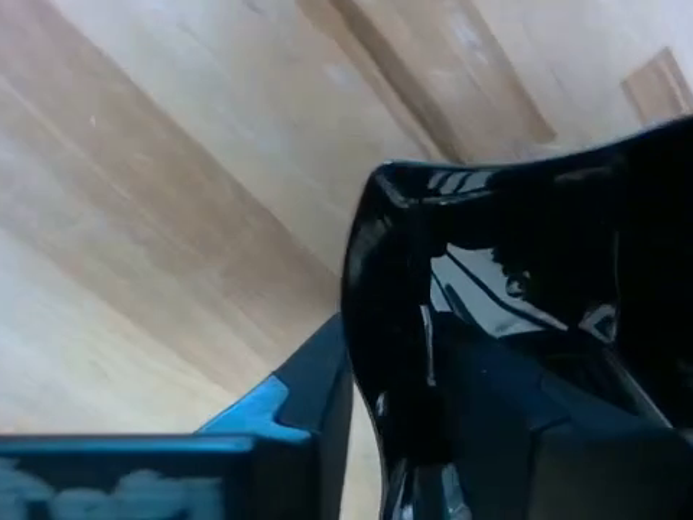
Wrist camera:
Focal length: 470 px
Relative to the camera, the glossy black plate at (592,275) sits at a depth of 10.1 cm.
The estimated depth of the point at (612,299) from the camera is 10.2 cm.
The distance from the camera to the point at (42,332) is 11.3 cm.
The z-distance from the camera to the point at (156,311) is 11.3 cm.
The depth of the point at (126,72) is 9.1 cm.
The distance between the camera and the point at (532,490) comes out to 6.1 cm.
The depth of the point at (249,93) is 9.4 cm.
